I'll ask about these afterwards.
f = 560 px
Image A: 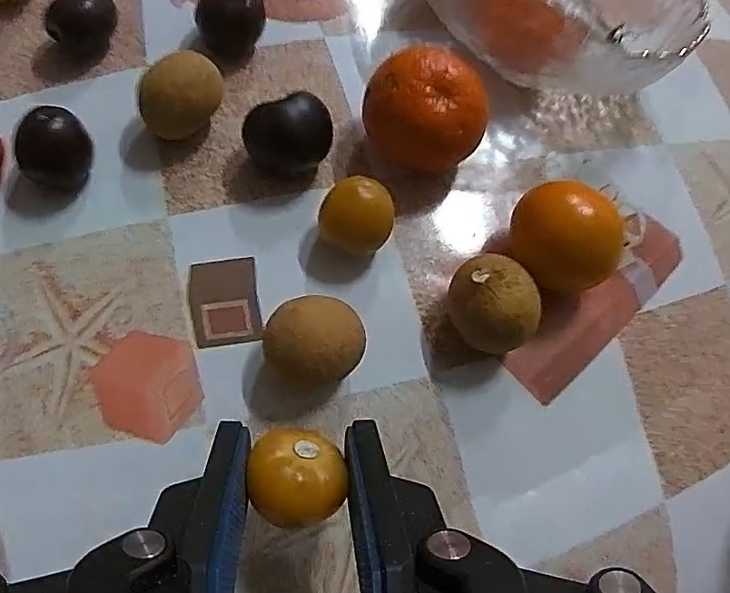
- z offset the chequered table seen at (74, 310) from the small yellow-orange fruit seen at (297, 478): 4 cm
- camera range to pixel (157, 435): 14 cm
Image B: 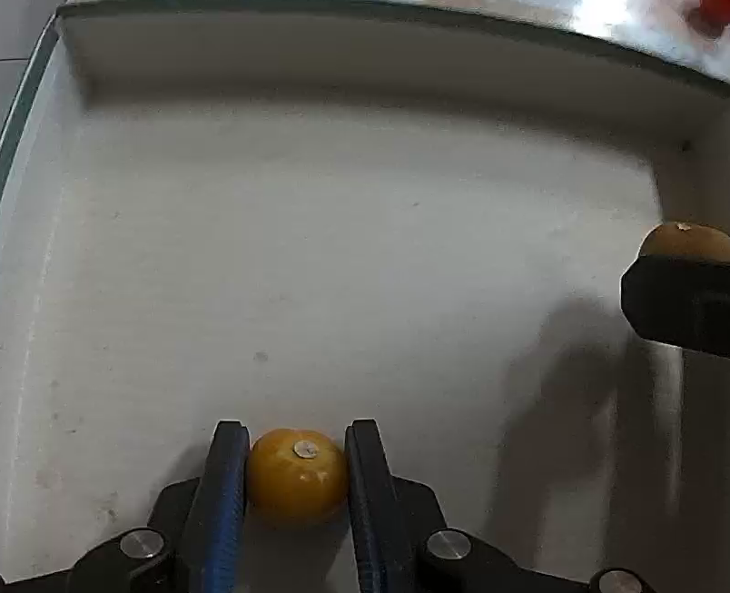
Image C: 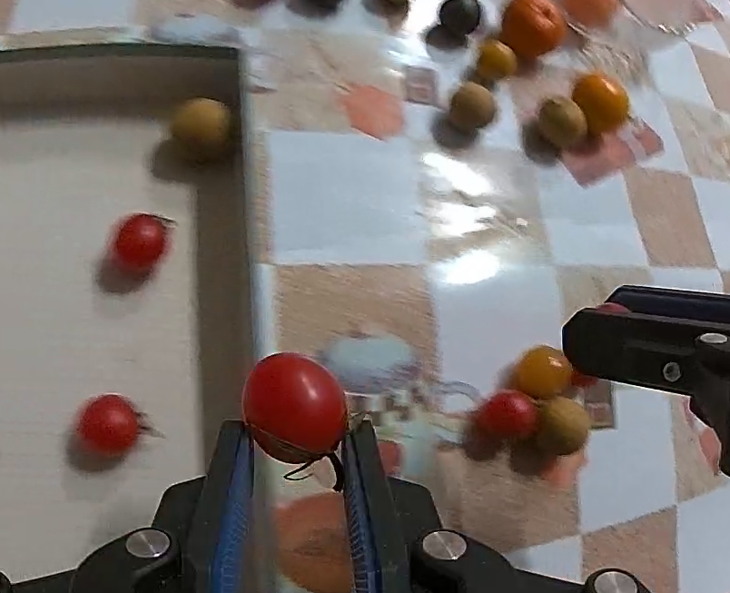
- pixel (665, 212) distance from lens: 30 cm
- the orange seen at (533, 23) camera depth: 27 cm
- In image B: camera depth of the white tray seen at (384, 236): 15 cm
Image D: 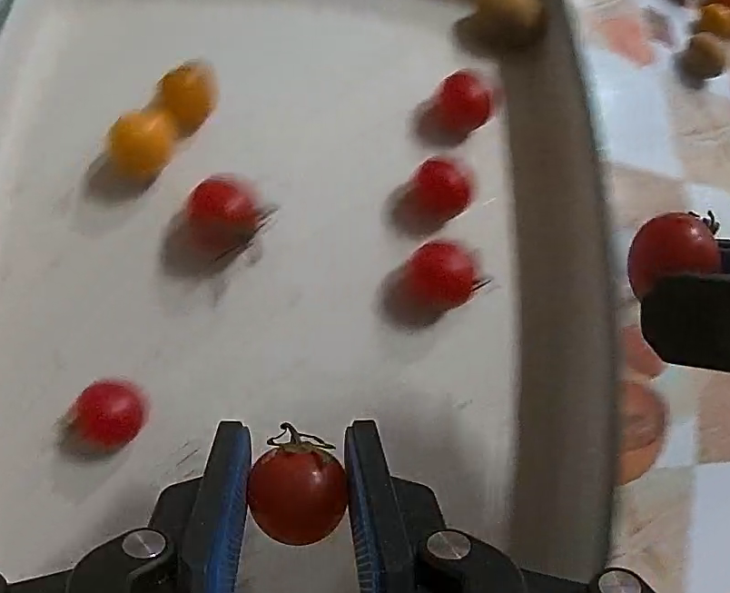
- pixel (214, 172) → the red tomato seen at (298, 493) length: 11 cm
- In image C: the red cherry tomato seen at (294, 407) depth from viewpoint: 11 cm
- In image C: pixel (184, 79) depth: 22 cm
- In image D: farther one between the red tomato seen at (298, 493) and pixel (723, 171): Pixel (723, 171)
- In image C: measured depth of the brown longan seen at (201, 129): 21 cm
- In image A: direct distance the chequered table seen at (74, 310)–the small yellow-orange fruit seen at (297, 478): 9 cm
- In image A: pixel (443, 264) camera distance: 17 cm
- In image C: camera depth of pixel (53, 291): 19 cm
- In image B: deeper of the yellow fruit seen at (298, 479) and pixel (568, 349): Pixel (568, 349)
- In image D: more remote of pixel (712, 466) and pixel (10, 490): Pixel (712, 466)
